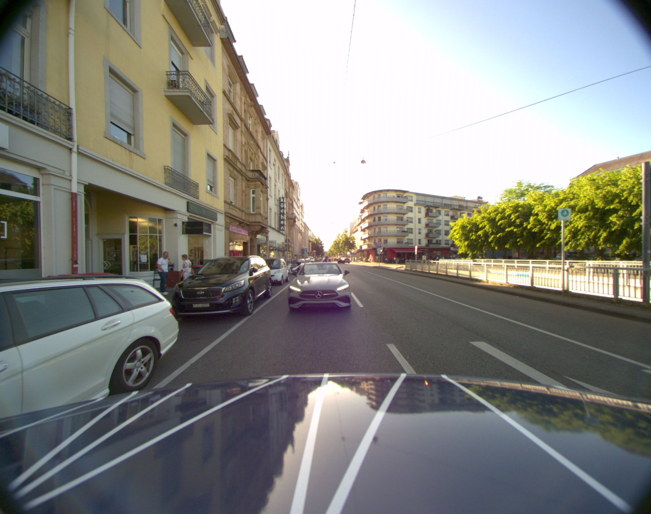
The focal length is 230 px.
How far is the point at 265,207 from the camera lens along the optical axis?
21669mm

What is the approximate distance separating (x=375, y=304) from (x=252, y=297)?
4093mm

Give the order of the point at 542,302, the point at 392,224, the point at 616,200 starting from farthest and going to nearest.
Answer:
the point at 392,224, the point at 616,200, the point at 542,302

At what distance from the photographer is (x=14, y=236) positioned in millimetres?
6673

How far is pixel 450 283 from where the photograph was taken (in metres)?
13.8

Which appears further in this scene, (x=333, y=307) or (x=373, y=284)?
(x=373, y=284)

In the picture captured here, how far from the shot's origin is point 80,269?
6.31m

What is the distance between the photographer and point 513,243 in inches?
935

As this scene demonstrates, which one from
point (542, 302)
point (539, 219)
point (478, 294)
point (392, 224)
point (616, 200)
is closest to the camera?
point (542, 302)

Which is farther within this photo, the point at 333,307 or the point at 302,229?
the point at 302,229

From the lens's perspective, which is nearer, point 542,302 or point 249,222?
point 542,302

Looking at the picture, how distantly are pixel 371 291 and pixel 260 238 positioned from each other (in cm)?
1572

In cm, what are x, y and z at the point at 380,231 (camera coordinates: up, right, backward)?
(726, 1372, -5811)

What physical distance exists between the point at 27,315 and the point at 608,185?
28020 millimetres

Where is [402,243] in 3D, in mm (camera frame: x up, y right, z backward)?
(3977, 18789, -56632)

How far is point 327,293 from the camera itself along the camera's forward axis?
6.10m

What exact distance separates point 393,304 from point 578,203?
21003mm

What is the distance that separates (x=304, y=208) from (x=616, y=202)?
66.2 meters

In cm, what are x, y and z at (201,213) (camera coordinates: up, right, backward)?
(246, -672, -1229)

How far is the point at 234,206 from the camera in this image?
17318 mm

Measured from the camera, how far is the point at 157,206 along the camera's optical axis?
9.20 meters

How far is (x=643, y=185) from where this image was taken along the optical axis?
6.33 metres

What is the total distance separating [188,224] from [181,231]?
50 centimetres
